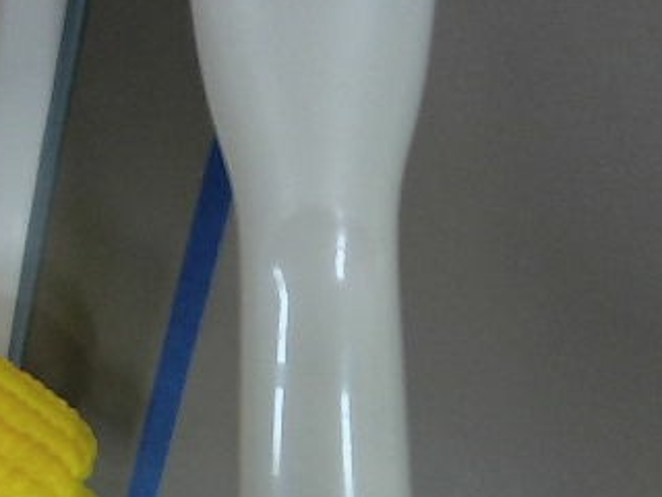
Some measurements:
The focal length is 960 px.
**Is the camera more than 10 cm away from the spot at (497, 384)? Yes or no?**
yes

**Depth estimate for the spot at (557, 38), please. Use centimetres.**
approx. 26.4 cm

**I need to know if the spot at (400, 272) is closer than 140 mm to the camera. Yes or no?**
no

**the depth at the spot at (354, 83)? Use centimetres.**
approx. 13.5 cm

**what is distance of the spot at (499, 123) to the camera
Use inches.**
approx. 10.7 in

